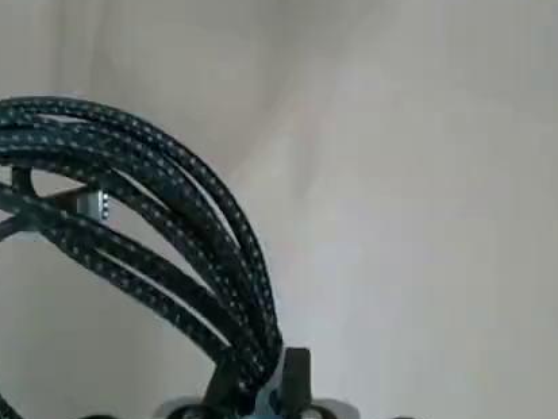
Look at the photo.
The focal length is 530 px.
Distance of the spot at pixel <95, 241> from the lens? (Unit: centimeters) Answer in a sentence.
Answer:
Seen from the camera, the spot at pixel <95, 241> lies at a depth of 14.4 centimeters.
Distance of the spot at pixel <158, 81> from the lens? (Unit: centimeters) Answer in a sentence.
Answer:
Seen from the camera, the spot at pixel <158, 81> lies at a depth of 33.0 centimeters.
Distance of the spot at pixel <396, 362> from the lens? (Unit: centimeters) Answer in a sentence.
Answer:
Seen from the camera, the spot at pixel <396, 362> lies at a depth of 37.2 centimeters.
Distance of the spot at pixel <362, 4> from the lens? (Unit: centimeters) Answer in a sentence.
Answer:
Seen from the camera, the spot at pixel <362, 4> lies at a depth of 30.5 centimeters.
